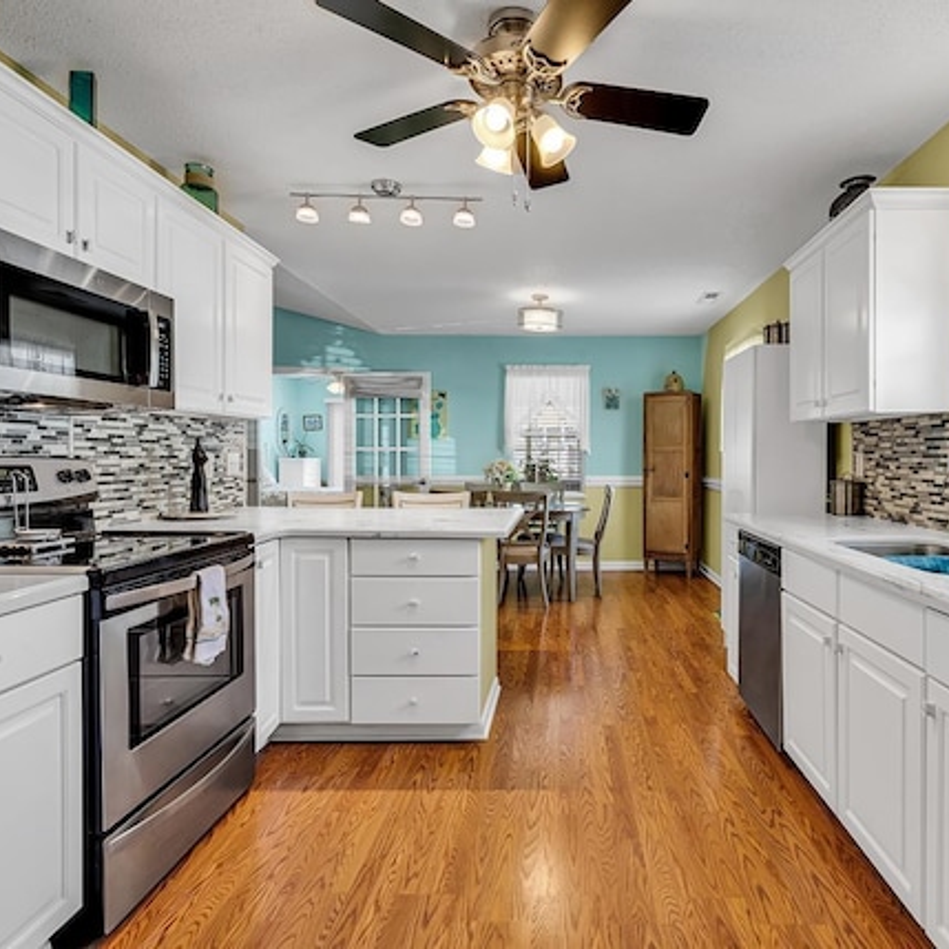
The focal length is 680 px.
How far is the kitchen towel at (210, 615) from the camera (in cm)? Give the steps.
Edges: (213, 565), (205, 666)
True size: about 29.9 cm
Apparent size = sqrt((213 - 205)^2 + (666 - 565)^2) = 101 px
Depth = focal length * true size / apparent size = 680 * 29.9 / 101 = 201.3 cm
